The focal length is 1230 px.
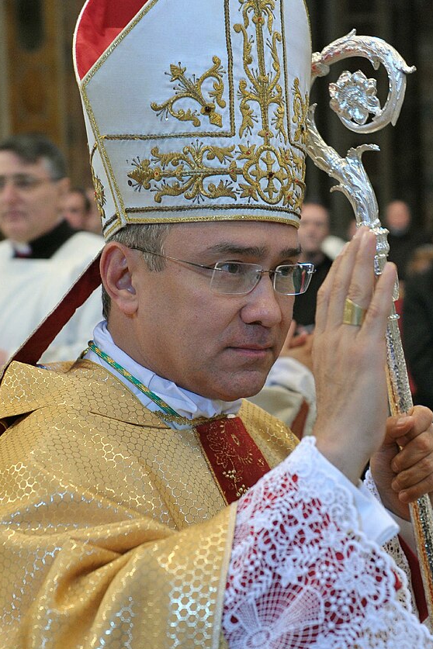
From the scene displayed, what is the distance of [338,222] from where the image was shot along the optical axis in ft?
47.3

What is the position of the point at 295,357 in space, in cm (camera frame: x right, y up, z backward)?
(26, -11, -413)

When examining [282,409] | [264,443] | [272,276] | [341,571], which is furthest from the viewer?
[282,409]

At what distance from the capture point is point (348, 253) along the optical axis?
1.57 m

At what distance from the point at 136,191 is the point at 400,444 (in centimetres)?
56

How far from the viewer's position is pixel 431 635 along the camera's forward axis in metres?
1.47

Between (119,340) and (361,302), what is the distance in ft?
1.68

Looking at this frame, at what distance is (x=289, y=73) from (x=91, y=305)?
2.62m

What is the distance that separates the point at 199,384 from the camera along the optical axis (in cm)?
184

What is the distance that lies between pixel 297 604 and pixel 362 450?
0.20m

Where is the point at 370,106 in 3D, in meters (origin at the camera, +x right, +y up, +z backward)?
(0.25, 0.35, -1.99)

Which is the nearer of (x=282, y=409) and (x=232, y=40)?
(x=232, y=40)

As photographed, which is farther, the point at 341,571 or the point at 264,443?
the point at 264,443

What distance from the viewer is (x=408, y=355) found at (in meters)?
5.35

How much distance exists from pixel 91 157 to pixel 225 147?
10.2 inches

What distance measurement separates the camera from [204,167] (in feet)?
6.05

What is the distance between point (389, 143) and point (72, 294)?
13.5m

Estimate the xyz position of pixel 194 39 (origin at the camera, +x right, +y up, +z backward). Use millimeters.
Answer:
(-33, 425, -1839)

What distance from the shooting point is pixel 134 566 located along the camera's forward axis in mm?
1496

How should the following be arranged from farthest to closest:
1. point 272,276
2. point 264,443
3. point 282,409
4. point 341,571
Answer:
point 282,409
point 264,443
point 272,276
point 341,571

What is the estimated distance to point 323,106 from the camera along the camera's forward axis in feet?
48.2

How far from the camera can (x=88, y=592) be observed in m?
1.51
